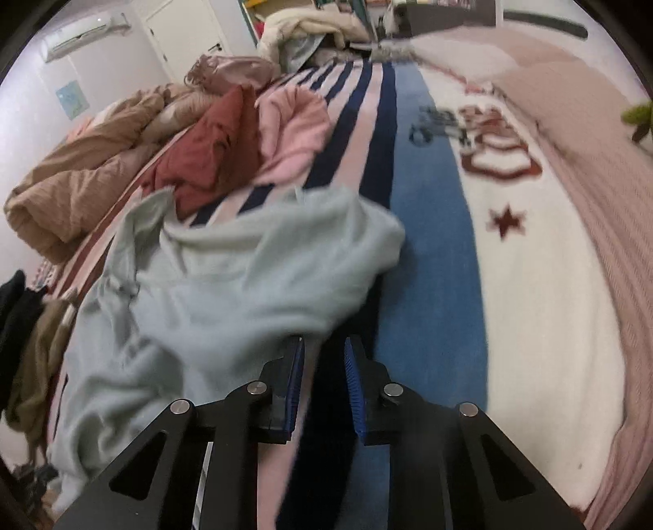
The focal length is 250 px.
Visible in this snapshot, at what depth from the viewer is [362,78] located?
19.61 inches

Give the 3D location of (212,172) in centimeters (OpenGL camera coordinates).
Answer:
(-13.0, 12.7, -26.3)

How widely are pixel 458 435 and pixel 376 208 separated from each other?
0.161m

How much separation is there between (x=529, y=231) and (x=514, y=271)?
0.151ft

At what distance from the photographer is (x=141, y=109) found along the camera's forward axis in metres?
0.508

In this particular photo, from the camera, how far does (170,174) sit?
0.287 meters

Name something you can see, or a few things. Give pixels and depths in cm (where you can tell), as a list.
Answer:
- tan duvet (82, 171)
- blanket (432, 253): 16.3 cm
- pink garment (294, 126): 28.6 cm

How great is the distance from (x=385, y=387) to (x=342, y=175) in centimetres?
22.2

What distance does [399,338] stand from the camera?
137mm

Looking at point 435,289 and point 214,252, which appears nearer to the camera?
point 435,289

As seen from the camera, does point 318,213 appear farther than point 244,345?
Yes

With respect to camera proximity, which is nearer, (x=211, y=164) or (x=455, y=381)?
(x=455, y=381)

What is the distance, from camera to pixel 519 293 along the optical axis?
125mm

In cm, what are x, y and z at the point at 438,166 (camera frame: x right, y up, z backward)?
(11.8, 11.1, -21.5)

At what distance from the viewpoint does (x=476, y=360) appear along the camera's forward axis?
11.5cm

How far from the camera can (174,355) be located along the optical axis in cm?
15.3

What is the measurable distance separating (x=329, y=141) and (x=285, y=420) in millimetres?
328

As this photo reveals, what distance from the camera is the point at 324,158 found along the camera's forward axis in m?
0.278
